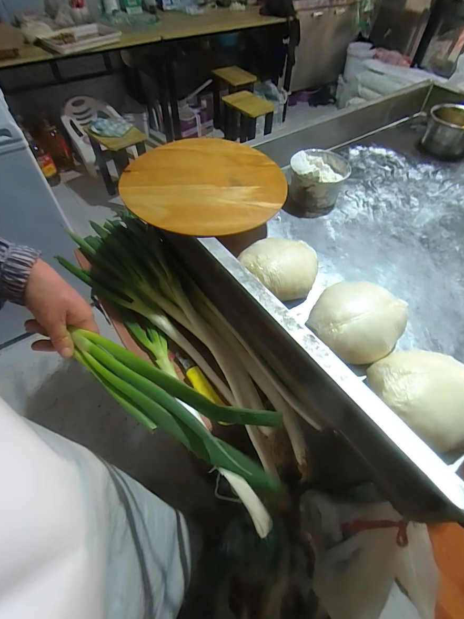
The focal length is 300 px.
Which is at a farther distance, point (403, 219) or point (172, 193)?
point (403, 219)

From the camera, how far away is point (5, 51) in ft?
5.636

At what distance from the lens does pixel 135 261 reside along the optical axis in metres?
0.728

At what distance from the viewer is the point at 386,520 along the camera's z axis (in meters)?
0.498

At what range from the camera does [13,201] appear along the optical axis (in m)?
1.002

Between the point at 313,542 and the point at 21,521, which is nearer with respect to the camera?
the point at 21,521

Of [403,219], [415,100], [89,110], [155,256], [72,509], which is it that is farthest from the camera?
[89,110]

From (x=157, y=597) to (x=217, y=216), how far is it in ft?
2.147

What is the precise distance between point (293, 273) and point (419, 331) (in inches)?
10.79

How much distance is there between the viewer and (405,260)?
69.1 centimetres

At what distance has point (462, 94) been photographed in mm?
1104

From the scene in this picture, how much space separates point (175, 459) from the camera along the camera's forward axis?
1.160 m

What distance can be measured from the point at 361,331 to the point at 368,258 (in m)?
0.269

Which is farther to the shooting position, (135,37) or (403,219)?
(135,37)

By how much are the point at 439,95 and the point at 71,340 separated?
158.3 centimetres

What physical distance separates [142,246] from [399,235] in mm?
648

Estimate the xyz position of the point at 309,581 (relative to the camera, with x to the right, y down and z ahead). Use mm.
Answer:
(196, 685, 755)

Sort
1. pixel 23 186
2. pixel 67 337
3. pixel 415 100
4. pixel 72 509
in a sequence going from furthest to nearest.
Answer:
pixel 415 100 > pixel 23 186 > pixel 67 337 > pixel 72 509

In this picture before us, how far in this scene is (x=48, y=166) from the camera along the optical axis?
2044mm

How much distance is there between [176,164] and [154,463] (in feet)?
3.411

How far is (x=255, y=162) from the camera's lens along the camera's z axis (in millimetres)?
735

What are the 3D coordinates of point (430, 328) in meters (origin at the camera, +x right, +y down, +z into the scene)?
(0.395, 0.038, 0.583)

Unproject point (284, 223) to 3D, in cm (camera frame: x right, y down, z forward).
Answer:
(13.8, -22.4, 77.3)
